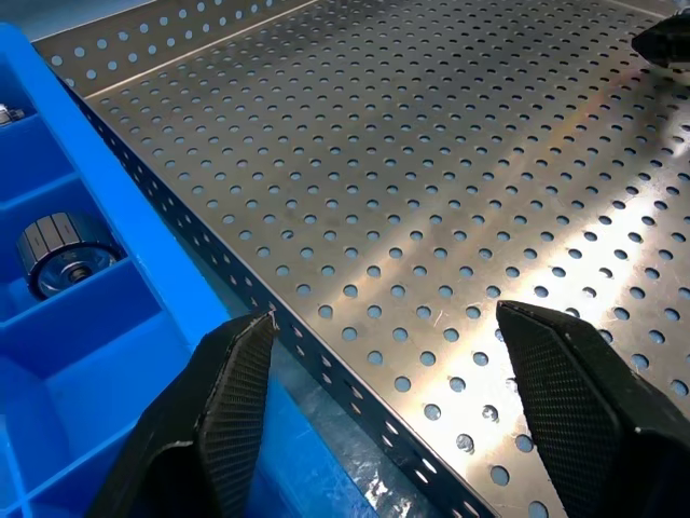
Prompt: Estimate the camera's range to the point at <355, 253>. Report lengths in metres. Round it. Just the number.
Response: 0.21

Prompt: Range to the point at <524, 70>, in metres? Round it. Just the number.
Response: 0.30

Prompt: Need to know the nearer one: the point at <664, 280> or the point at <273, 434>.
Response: point at <273, 434>

